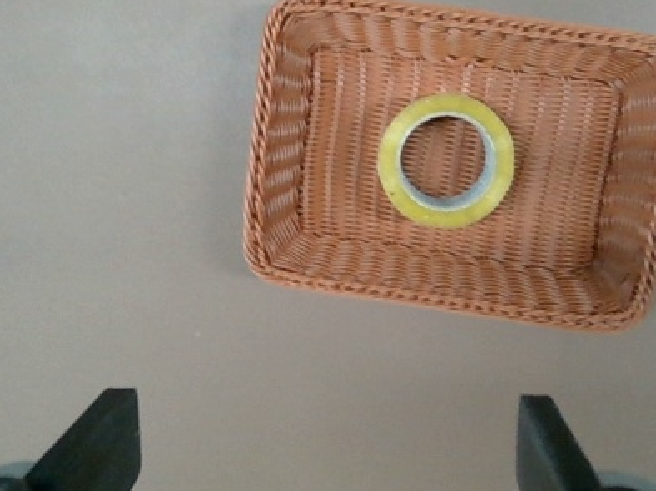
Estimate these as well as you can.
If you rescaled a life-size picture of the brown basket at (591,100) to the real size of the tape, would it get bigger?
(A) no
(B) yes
A
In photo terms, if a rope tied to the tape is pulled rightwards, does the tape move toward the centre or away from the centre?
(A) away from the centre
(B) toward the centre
A
